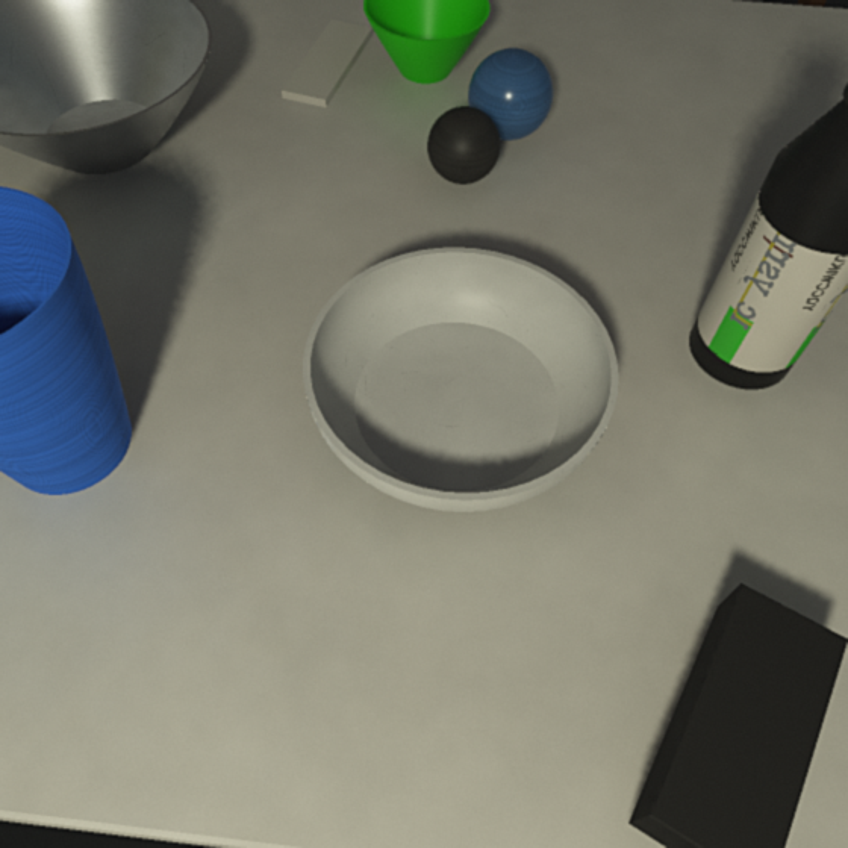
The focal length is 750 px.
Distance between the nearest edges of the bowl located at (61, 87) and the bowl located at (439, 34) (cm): 9.8
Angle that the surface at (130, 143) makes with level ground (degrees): 52
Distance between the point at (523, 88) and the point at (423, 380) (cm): 19.5
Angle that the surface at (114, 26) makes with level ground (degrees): 53
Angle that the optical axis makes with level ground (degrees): 57
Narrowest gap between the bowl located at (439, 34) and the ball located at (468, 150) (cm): 5.4
